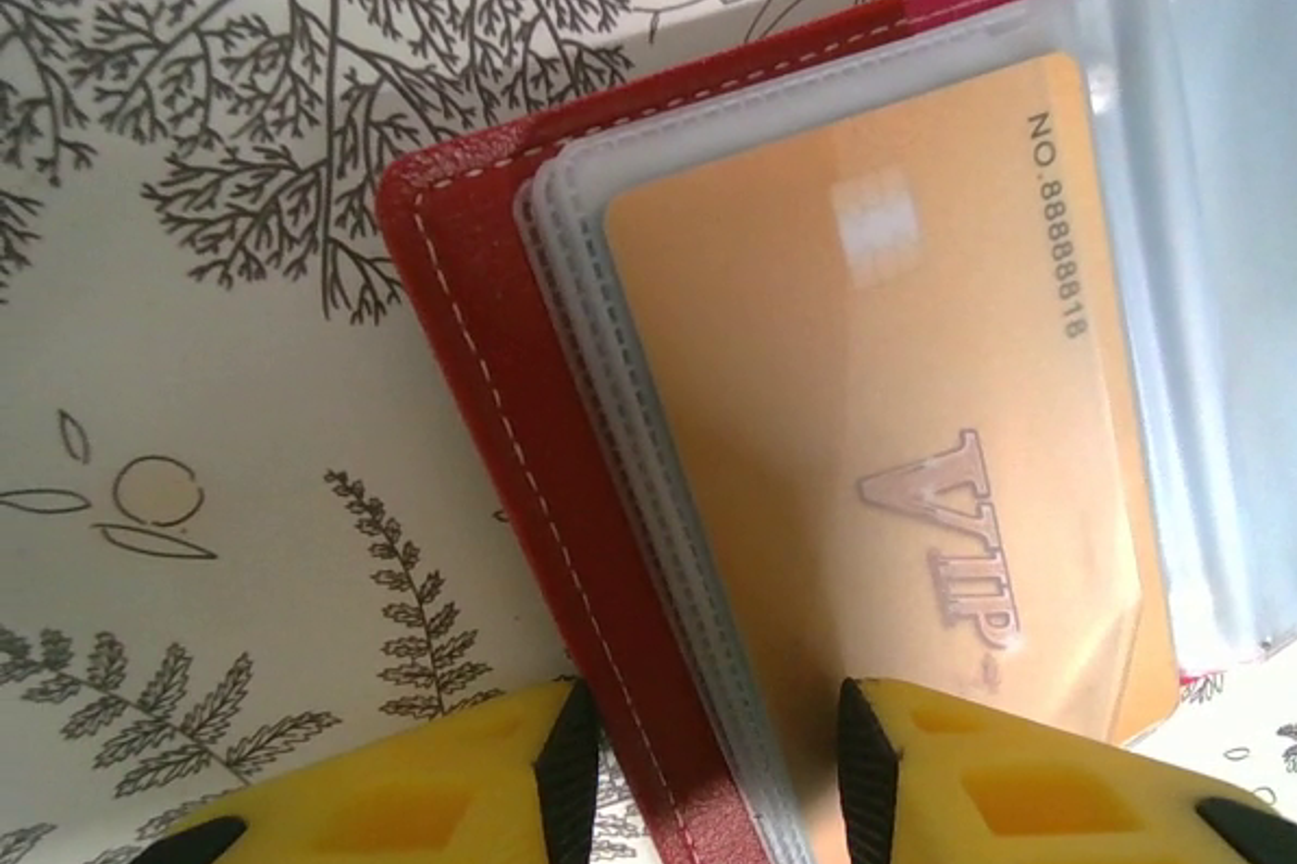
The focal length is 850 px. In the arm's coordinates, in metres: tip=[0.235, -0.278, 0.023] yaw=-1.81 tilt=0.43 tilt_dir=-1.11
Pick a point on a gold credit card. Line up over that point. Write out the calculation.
Gold credit card: pixel (871, 427)
Spot straight below the gripper: (718, 714)
Gap right in the image ≈ 0.016 m
Gap up in the image ≈ 0.033 m
Image right, in the arm's axes = (cos(yaw), sin(yaw)) = (cos(-1.81), sin(-1.81)) = (-0.237, -0.972)
Image up, in the arm's axes = (-sin(yaw), cos(yaw)) = (0.972, -0.237)
Move = gap right × image right + gap up × image up = 0.016 × (-0.237, -0.972) + 0.033 × (0.972, -0.237) = (0.028, -0.023) m
Goal = tip + move = (0.235, -0.278) + (0.028, -0.023) = (0.263, -0.301) m
Length of the move = √(0.028² + (-0.023)²) = 0.036 m
Already lined up (within 0.02 m)? 0.036 ≥ 0.02, so no
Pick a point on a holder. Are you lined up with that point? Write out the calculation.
Holder: pixel (503, 381)
Spot straight below the gripper: (718, 714)
Gap right in the image ≈ -0.021 m
Gap up in the image ≈ 0.038 m
Image right, in the arm's axes = (cos(yaw), sin(yaw)) = (cos(-1.81), sin(-1.81)) = (-0.237, -0.972)
Image up, in the arm's axes = (-sin(yaw), cos(yaw)) = (0.972, -0.237)
Move = gap right × image right + gap up × image up = -0.021 × (-0.237, -0.972) + 0.038 × (0.972, -0.237) = (0.042, 0.011) m
Goal = tip + move = (0.235, -0.278) + (0.042, 0.011) = (0.277, -0.267) m
Length of the move = √(0.042² + 0.011²) = 0.043 m
Lined up (within 0.02 m)? 0.043 ≥ 0.02, so no
